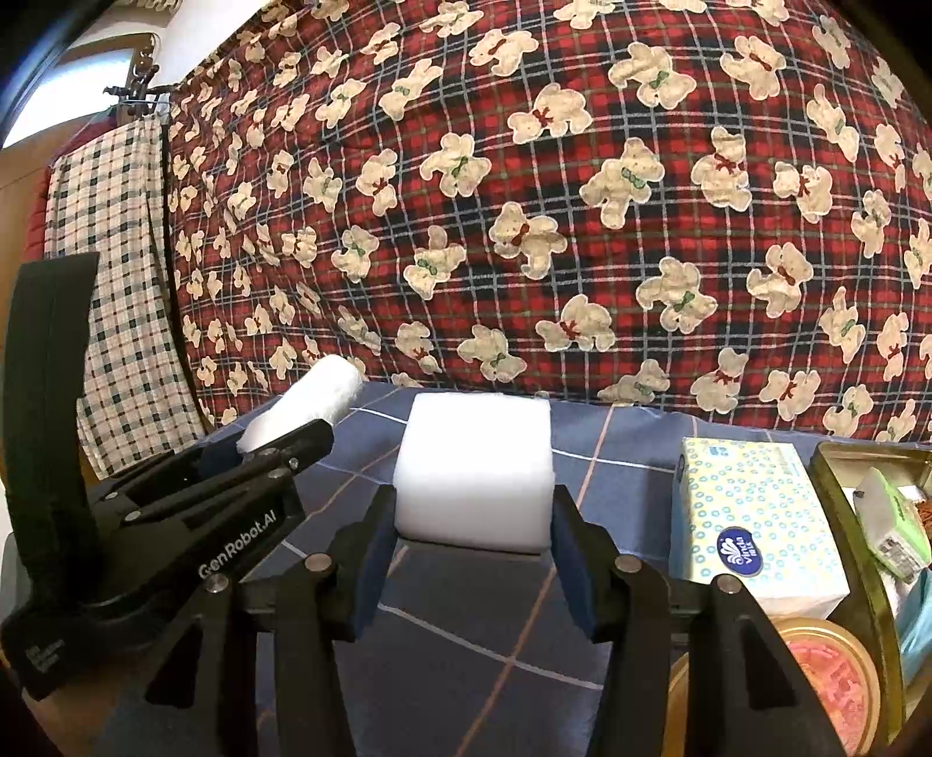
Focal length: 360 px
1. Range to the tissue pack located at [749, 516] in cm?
The tissue pack located at [749, 516] lies at roughly 13.0 cm from the camera.
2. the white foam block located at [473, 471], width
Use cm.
Side to side, the width of the white foam block located at [473, 471] is about 5.3 cm.
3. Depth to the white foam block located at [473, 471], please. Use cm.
The white foam block located at [473, 471] sits 11.5 cm from the camera.
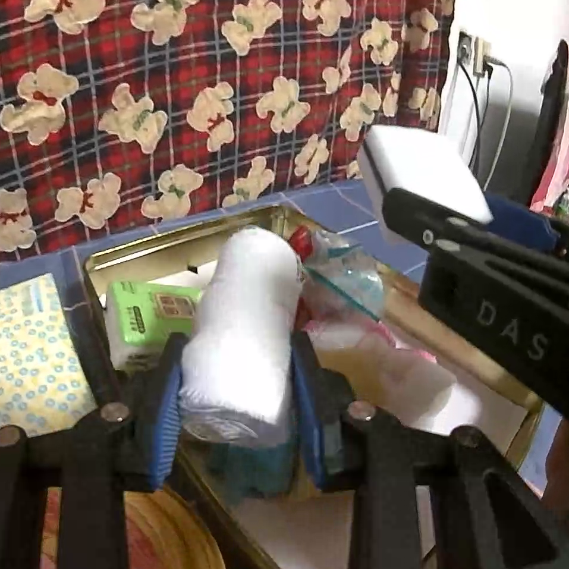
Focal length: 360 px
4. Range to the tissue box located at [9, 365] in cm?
The tissue box located at [9, 365] lies at roughly 15.9 cm from the camera.
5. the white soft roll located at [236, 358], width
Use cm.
Side to side, the width of the white soft roll located at [236, 358] is about 3.0 cm.
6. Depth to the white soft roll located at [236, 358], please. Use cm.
The white soft roll located at [236, 358] sits 9.8 cm from the camera.
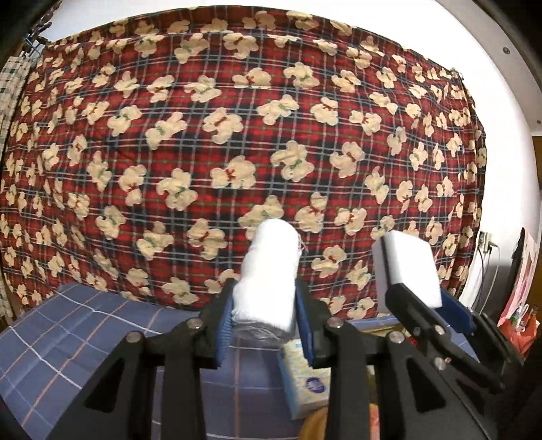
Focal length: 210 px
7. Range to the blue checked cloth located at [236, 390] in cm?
The blue checked cloth located at [236, 390] lies at roughly 22.7 cm from the camera.
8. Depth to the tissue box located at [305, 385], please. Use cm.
The tissue box located at [305, 385] sits 19.9 cm from the camera.
